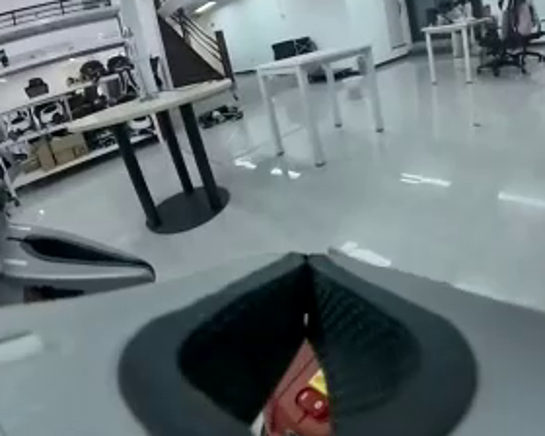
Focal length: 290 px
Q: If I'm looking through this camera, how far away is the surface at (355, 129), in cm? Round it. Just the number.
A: 250
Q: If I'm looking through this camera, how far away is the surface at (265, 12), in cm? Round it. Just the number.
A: 483
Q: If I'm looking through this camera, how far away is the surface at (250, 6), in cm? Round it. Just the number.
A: 479
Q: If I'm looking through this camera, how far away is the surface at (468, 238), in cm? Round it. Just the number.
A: 111
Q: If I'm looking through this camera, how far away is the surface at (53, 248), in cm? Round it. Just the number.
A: 19
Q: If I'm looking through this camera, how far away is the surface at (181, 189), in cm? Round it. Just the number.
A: 230
